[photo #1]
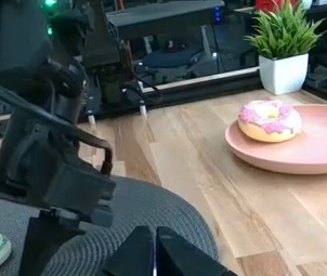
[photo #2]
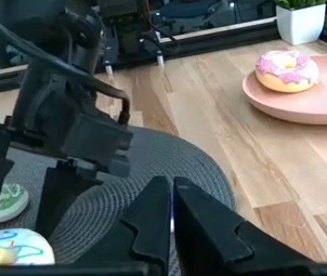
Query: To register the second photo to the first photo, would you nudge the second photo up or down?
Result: Down
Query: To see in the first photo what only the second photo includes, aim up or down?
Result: Down
